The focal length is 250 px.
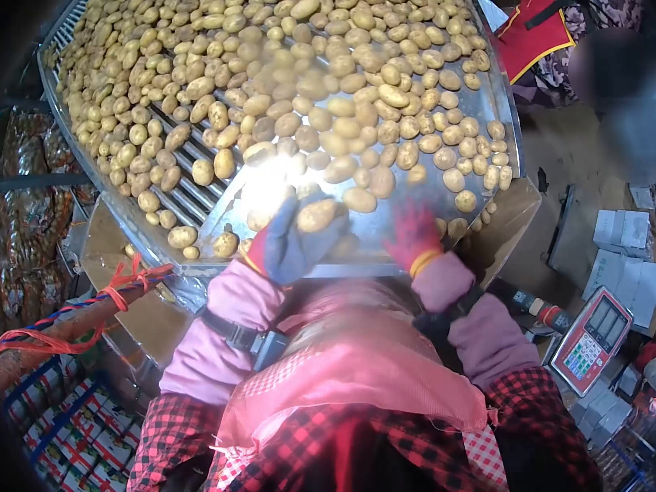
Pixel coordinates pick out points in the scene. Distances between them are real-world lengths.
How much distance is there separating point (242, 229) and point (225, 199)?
0.069 m

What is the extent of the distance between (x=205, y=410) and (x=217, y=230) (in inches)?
13.61

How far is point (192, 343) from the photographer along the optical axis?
277mm

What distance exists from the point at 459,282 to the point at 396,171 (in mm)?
249

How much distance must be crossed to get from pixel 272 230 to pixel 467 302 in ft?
0.979

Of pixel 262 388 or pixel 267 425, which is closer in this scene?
pixel 267 425

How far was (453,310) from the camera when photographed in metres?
0.330

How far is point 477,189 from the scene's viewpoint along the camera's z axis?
0.471m

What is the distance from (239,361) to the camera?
0.975ft

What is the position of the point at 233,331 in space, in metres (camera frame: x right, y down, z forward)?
(-0.126, 0.110, 0.300)

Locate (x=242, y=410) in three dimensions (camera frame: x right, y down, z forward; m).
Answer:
(-0.083, 0.149, 0.187)

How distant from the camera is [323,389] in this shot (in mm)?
155

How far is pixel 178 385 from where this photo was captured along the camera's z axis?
231mm

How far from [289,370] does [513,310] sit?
61.24 inches

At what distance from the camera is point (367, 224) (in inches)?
19.23

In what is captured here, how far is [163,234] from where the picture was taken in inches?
17.98

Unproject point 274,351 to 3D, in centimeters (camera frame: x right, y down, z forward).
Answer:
(-7.7, 14.5, 32.7)

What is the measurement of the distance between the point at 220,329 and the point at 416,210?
0.363 metres

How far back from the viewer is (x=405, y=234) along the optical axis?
414 millimetres
